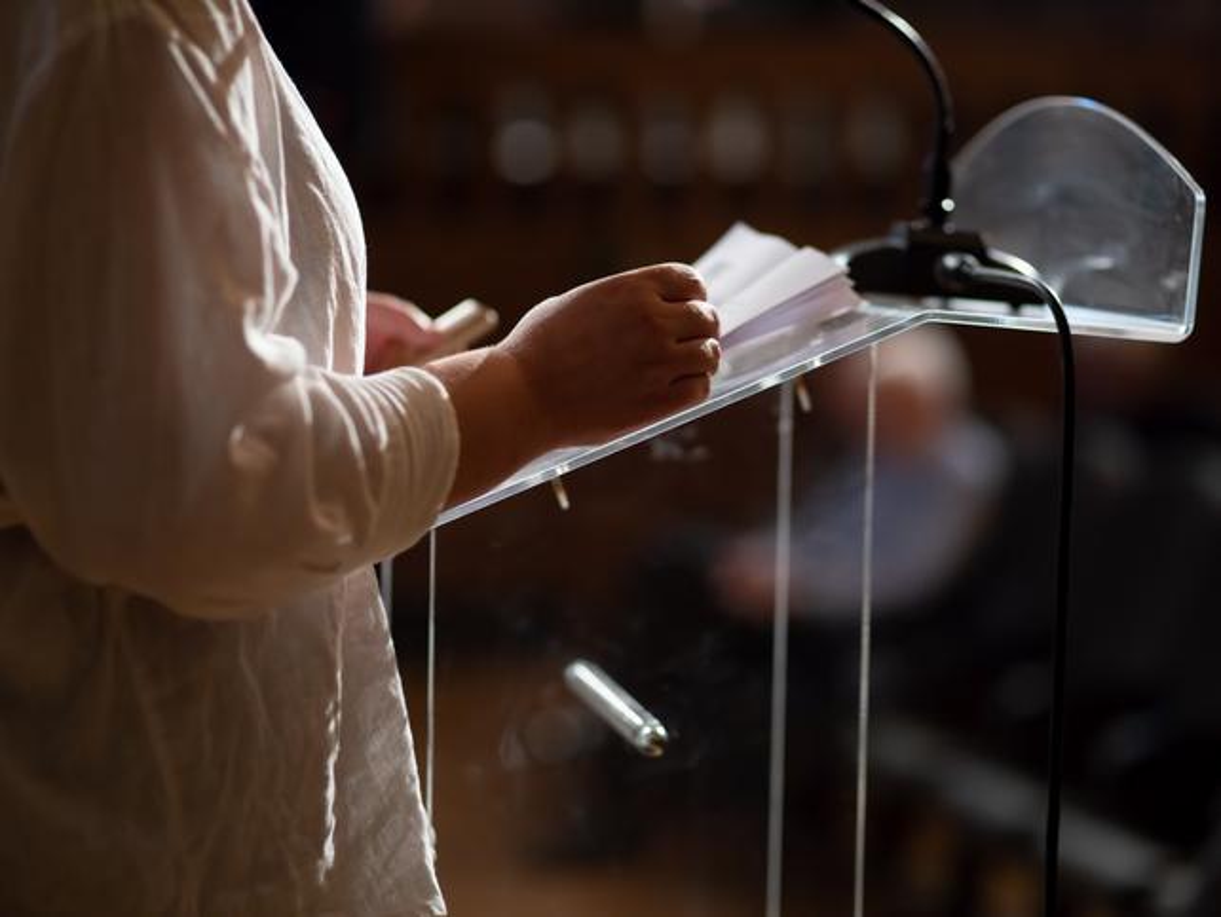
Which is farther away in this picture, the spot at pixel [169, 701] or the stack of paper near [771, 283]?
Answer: The stack of paper near [771, 283] is further.
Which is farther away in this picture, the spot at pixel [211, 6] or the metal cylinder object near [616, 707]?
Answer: The metal cylinder object near [616, 707] is further.
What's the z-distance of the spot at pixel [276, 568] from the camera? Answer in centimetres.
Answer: Estimated at 112.6 centimetres.
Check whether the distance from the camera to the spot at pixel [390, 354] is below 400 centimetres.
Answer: yes
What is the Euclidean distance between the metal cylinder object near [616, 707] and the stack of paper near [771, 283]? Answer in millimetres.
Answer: About 267 millimetres.
